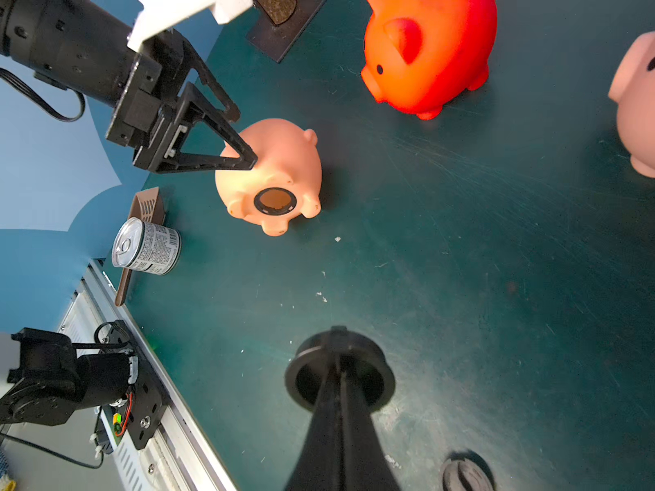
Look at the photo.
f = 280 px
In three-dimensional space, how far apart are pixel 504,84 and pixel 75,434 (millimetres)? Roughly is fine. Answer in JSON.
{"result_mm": 762}
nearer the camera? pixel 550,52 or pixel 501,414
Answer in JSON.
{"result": "pixel 501,414"}
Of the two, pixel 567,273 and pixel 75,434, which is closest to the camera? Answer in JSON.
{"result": "pixel 567,273"}
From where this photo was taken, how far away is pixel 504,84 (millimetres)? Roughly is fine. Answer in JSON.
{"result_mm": 262}
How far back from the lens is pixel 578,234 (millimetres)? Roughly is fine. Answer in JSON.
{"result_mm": 207}
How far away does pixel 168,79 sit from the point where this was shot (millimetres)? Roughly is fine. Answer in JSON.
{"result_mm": 215}
